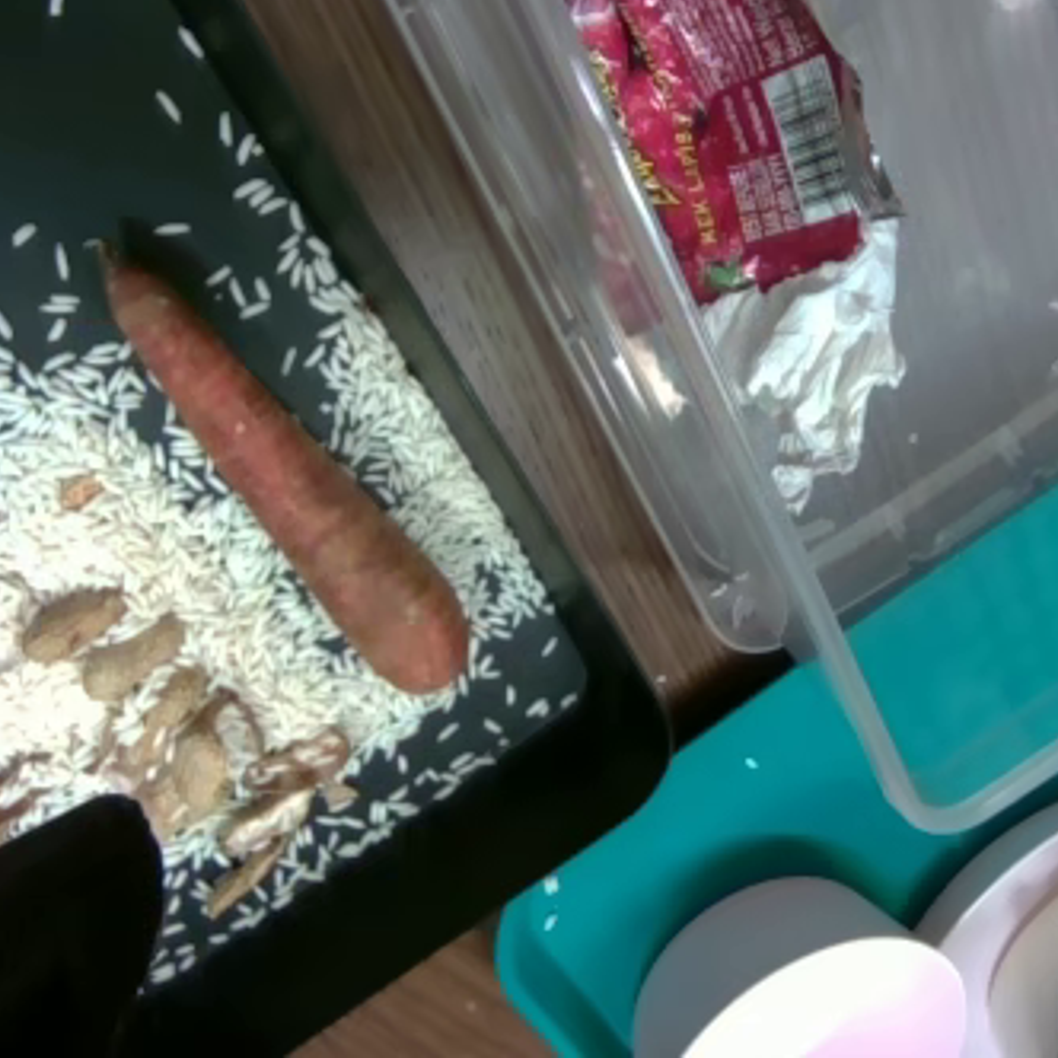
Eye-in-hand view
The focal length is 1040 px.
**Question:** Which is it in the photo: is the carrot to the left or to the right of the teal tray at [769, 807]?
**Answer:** left

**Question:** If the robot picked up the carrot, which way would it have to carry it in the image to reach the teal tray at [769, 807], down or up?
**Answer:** down

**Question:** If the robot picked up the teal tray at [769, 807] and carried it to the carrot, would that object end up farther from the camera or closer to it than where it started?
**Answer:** closer

